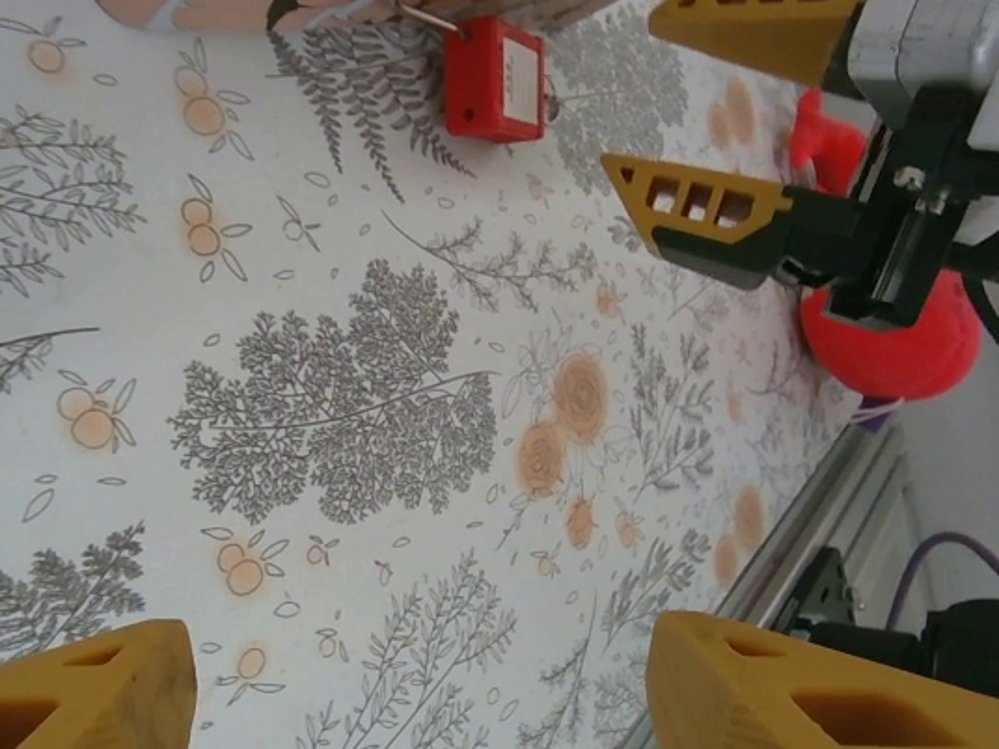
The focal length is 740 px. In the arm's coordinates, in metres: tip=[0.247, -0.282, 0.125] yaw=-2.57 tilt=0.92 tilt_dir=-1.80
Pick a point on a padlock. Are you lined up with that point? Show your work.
Padlock: at (494, 79)
Going straight down, the gripper lands at: (94, 577)
Offset right in the image ≈ 0.121 m
Offset up in the image ≈ 0.164 m
Image right, in the arm's axes = (cos(yaw), sin(yaw)) = (cos(-2.57), sin(-2.57)) = (-0.841, -0.541)
Image up, in the arm's axes = (-sin(yaw), cos(yaw)) = (0.541, -0.841)
Move = offset right · image right + offset up · image up = 0.121 · (-0.841, -0.541) + 0.164 · (0.541, -0.841) = (-0.013, -0.203) m
Goal = tip + move = (0.247, -0.282) + (-0.013, -0.203) = (0.234, -0.485) m
Distance to move = √((-0.013)² + (-0.203)²) = 0.203 m
Lined up (within 0.02 m)? 0.203 ≥ 0.02, so no
